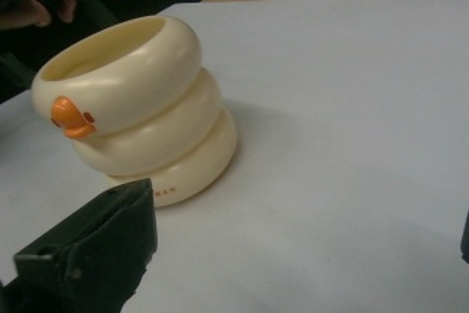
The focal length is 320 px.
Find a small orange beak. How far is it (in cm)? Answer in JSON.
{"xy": [68, 119], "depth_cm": 15.3}
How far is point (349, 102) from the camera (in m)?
0.25
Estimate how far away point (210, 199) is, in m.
0.21
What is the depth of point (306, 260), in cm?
16.4
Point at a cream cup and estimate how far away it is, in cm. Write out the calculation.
Location: (113, 80)
Edge pixels: (39, 114), (197, 41)
Span in the image = √((197 - 39)² + (114 - 41)²) = 174 px
True span ≈ 9.1 cm
Distance from the camera = focal length × true span / span in the image = 320 × 9.1 / 174 = 16.7 cm
